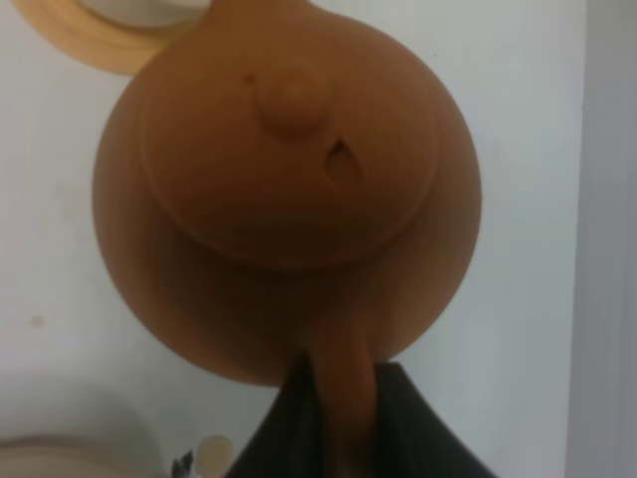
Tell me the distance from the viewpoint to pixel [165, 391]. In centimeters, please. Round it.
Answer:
Looks like 20 centimeters.
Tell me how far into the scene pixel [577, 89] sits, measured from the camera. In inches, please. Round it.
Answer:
Approximately 14 inches.
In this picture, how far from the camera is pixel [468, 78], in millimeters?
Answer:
Pixel [468, 78] sits about 284 millimeters away.
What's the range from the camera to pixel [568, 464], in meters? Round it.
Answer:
Its depth is about 0.40 meters.
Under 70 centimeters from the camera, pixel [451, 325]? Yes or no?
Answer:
Yes
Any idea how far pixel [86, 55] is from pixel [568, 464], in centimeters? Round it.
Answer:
My estimate is 38 centimeters.
